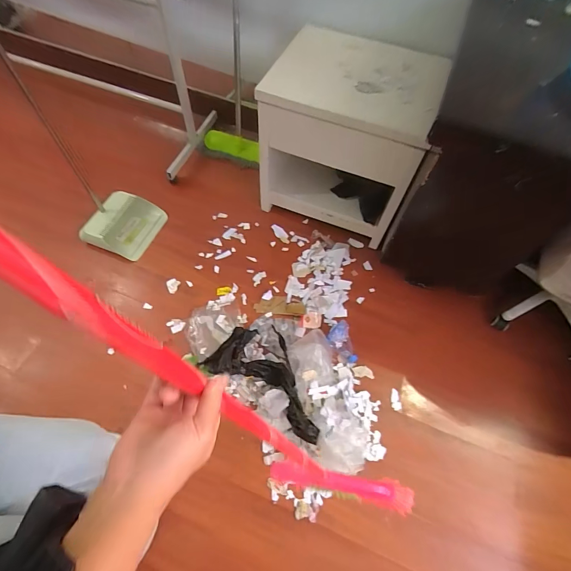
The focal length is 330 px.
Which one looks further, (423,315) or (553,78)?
(423,315)

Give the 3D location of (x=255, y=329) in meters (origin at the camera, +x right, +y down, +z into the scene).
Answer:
(-0.106, 0.157, 1.186)

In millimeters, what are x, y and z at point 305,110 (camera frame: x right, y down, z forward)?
(62, -529, 1004)

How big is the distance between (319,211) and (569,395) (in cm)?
110.5

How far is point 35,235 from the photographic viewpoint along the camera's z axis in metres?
1.375

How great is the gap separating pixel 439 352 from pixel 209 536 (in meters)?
0.945

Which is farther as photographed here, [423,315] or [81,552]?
[423,315]

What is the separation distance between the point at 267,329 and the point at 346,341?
28.9 centimetres

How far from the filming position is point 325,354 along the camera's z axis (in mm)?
1101

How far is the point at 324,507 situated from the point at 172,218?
3.967 ft

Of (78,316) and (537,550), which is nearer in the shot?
(78,316)

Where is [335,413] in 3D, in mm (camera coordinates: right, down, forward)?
(151, 390, 1009)

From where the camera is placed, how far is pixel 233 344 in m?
1.120

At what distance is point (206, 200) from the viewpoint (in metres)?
1.496

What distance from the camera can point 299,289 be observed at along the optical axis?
4.242 feet

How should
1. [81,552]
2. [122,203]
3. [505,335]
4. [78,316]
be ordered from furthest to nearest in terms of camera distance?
[122,203], [505,335], [81,552], [78,316]

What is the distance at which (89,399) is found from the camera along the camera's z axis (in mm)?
1119

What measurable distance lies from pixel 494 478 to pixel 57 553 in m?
1.189

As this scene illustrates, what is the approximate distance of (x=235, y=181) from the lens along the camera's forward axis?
157.3 centimetres

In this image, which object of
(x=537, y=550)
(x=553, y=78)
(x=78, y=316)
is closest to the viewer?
(x=78, y=316)

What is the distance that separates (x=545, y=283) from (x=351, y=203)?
69.9cm

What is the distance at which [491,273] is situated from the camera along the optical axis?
1.116m

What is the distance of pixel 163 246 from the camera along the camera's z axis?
4.581 ft
